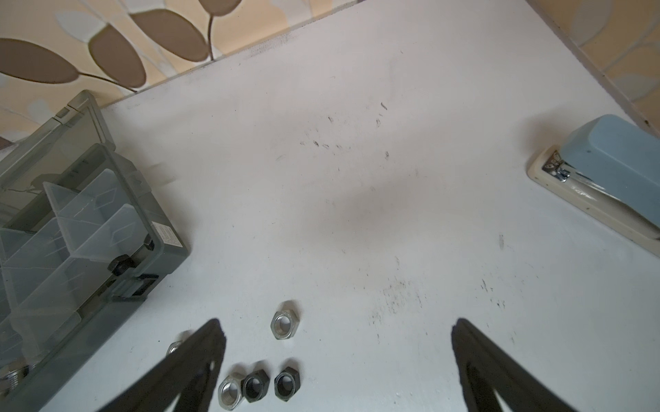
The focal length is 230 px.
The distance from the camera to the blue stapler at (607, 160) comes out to 173 mm.
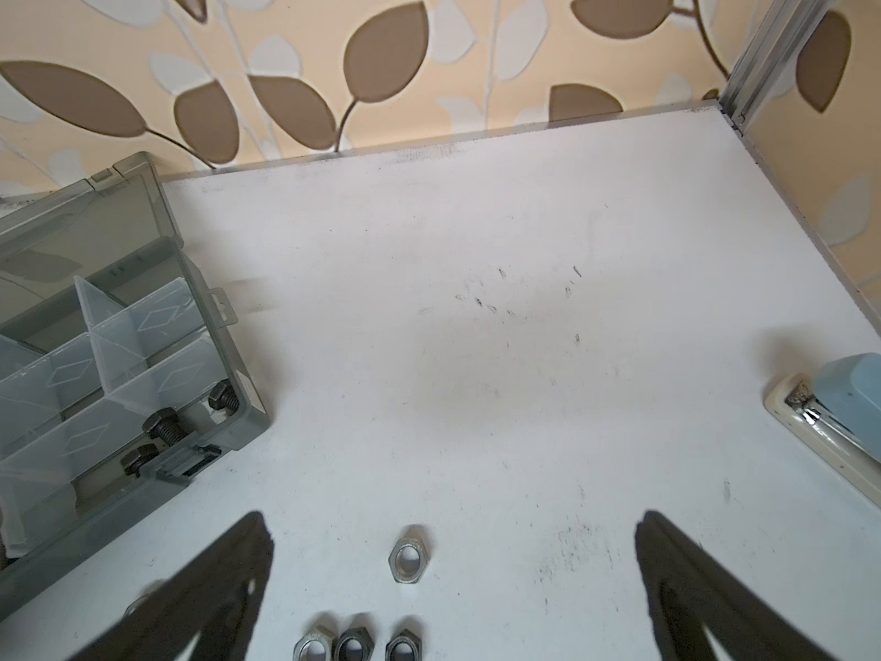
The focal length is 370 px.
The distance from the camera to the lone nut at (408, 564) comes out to 254 mm.
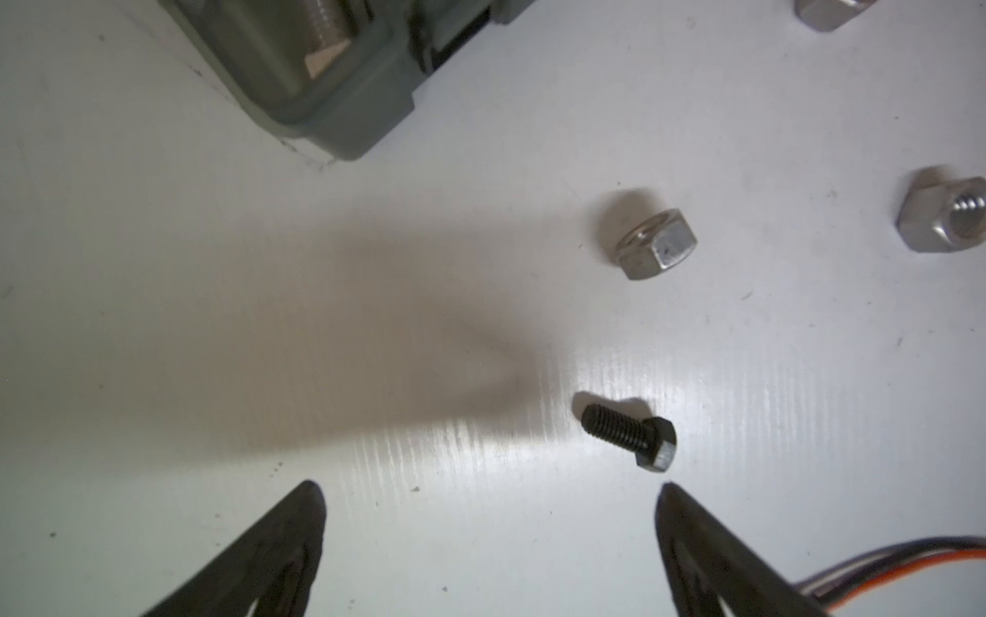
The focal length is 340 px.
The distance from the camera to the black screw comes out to 125 mm.
